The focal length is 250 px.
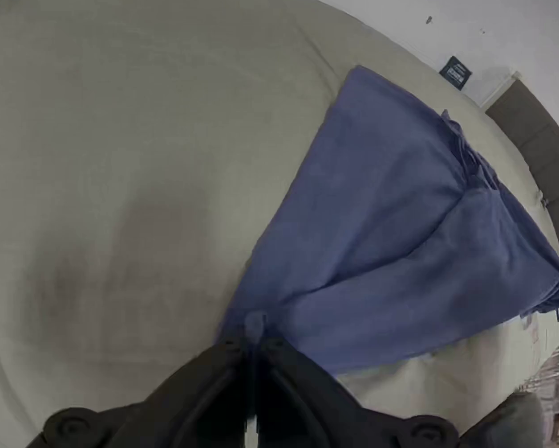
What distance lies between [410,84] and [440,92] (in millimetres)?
277

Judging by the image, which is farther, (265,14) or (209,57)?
(265,14)

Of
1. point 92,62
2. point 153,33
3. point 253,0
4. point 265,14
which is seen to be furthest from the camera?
point 253,0

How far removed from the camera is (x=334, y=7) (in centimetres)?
73.0

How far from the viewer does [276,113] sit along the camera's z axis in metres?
0.200

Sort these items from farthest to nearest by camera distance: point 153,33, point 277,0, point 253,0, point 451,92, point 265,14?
point 451,92 → point 277,0 → point 253,0 → point 265,14 → point 153,33

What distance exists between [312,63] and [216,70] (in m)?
0.142

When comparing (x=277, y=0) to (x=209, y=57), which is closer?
(x=209, y=57)

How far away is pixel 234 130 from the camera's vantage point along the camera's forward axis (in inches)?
6.84

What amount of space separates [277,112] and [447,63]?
1290 millimetres

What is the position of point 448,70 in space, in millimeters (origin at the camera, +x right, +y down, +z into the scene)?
(866, -753, 935)

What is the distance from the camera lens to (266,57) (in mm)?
245

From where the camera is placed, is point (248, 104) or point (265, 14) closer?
point (248, 104)

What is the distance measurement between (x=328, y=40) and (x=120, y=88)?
0.377 m

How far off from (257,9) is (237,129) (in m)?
0.360

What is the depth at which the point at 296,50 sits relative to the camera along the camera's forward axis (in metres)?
0.287

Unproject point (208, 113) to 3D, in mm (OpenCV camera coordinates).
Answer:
(-52, -83, 172)

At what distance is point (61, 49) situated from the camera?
14.4 cm

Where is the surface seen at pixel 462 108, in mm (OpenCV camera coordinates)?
(644, -394, 674)

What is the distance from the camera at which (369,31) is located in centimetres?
67.6

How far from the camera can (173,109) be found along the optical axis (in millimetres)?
162

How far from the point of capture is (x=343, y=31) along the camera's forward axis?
1.551 ft

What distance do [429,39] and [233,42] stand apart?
1135mm
